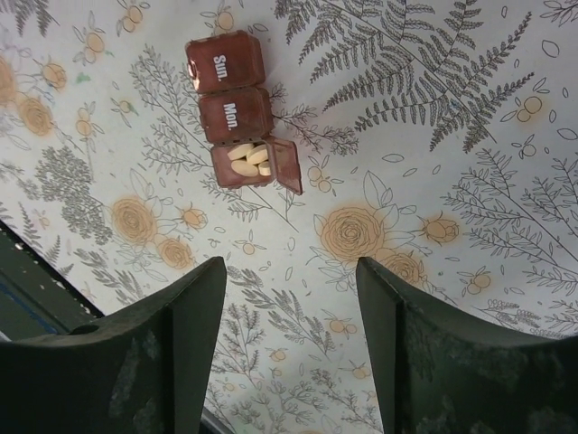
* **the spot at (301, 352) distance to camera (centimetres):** 28.9
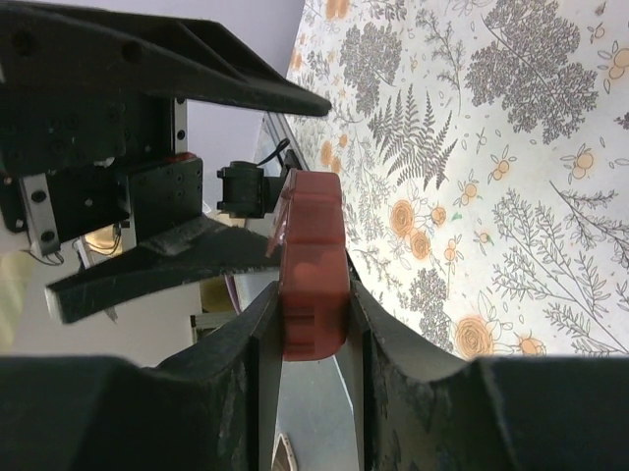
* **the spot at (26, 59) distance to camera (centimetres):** 12.4
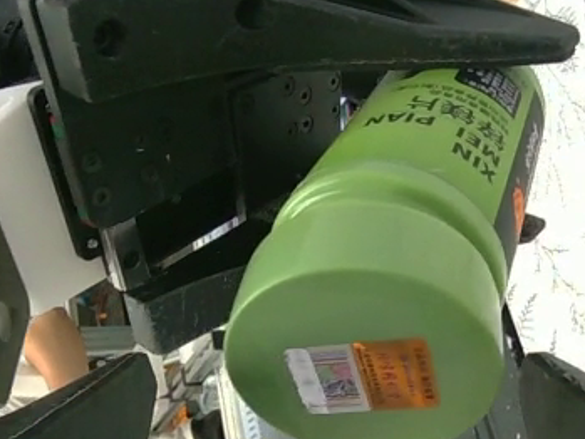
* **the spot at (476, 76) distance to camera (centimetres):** 16.1
